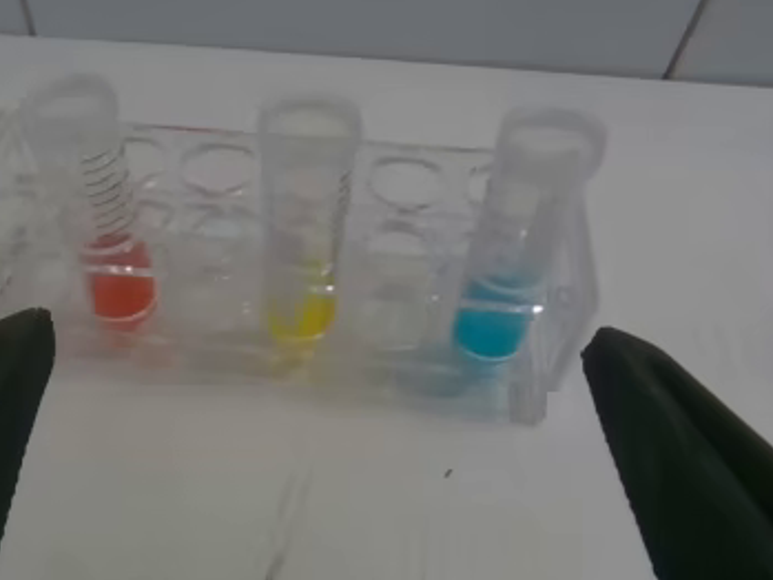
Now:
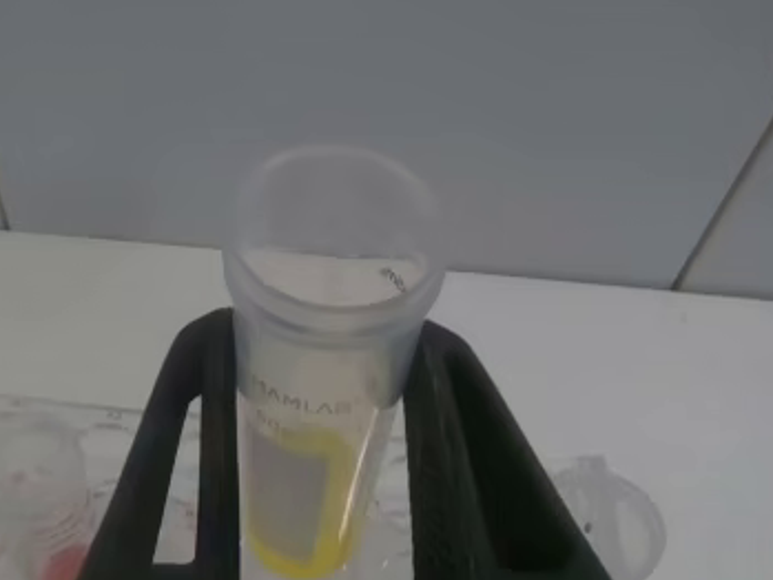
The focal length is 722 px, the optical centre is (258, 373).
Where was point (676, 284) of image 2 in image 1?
[667, 74]
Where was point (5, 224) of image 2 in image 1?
[33, 31]
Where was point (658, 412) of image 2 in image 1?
[639, 176]
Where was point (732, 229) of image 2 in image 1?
[720, 8]
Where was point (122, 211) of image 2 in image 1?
[143, 11]
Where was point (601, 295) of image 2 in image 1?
[594, 84]
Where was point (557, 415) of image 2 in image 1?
hidden
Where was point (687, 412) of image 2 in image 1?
[666, 176]
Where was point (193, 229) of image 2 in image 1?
[209, 28]
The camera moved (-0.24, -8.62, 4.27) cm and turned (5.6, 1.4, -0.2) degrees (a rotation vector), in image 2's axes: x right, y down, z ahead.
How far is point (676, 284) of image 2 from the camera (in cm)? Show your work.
In image 1: (667, 74)
Lens distortion: small
Without the rotation = (667, 74) rotated by (-5.6, -1.4, 0.2) degrees = (631, 158)
Shift in y = 158 - 284 = -126 px
Pixels from centre = 158 - 373 = -215 px
Depth = (focal length × move down - pixels from centre × move ahead) / shift = (722 × (-8.62) - (-215) × 4.27) / (-126) = (-6223.64 - (-918.05)) / (-126) = -5305.59 / (-126) = 42.1 cm
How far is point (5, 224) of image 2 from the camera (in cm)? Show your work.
In image 1: (33, 31)
Lens distortion: small
Without the rotation = (33, 31) rotated by (-5.6, -1.4, 0.2) degrees = (24, 111)
Shift in y = 111 - 224 = -113 px
Pixels from centre = 111 - 373 = -262 px
Depth = (focal length × move down - pixels from centre × move ahead) / shift = (722 × (-8.62) - (-262) × 4.27) / (-113) = (-6223.64 - (-1118.74)) / (-113) = -5104.9 / (-113) = 45.2 cm
